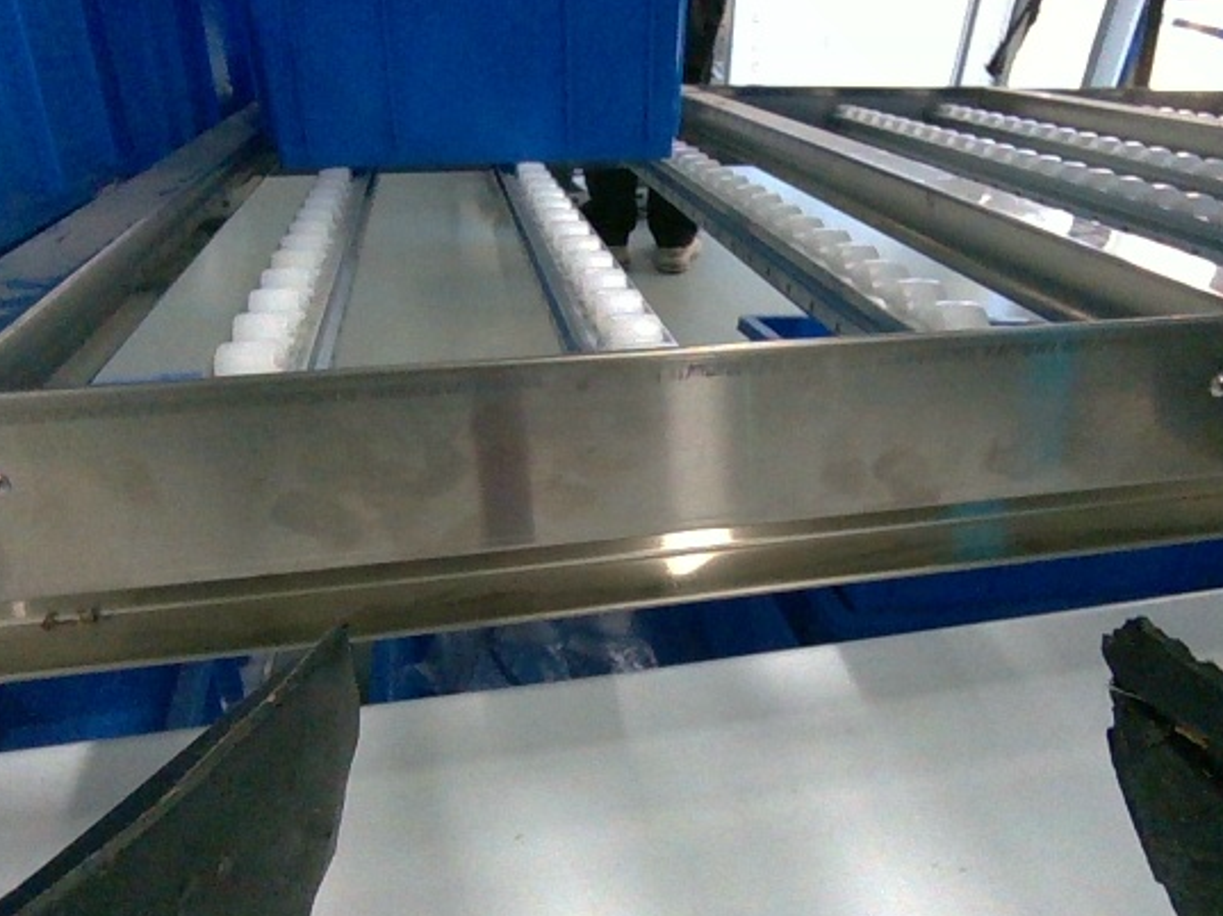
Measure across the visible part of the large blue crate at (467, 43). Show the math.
Physical size ~ 31.9 cm
Endpoints: (255, 39), (681, 49)
Size in pixels = sqrt((681 - 255)**2 + (49 - 39)**2) = 426 px
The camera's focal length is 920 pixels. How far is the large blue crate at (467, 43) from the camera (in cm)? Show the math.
Depth = focal length * physical size / size in pixels = 920 * 31.9 / 426 = 68.9 cm
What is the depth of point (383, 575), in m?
0.299
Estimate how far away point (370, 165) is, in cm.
71.4
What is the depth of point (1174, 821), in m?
0.090
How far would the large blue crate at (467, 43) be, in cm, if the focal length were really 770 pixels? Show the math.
Depth = focal length * physical size / size in pixels = 770 * 31.9 / 426 = 57.7 cm
